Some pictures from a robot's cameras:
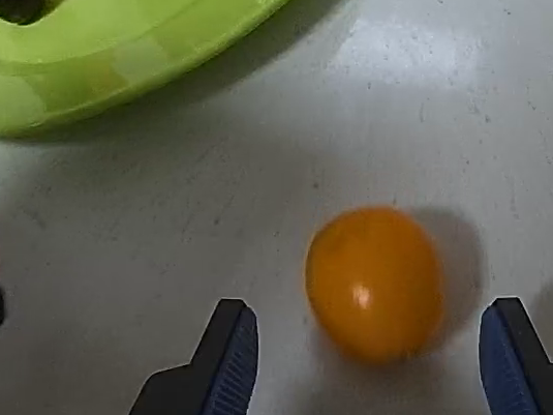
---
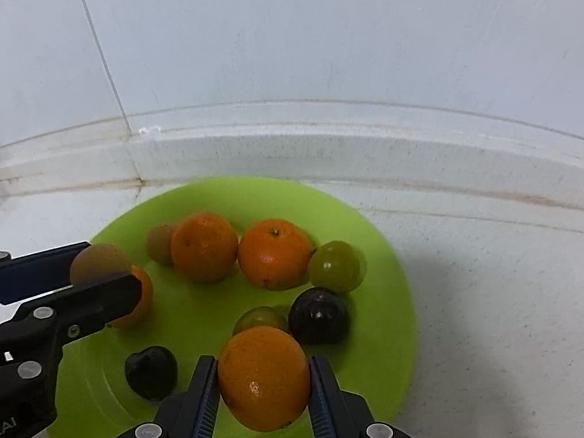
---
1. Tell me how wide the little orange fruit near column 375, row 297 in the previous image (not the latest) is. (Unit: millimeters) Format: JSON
{"result_mm": 30}
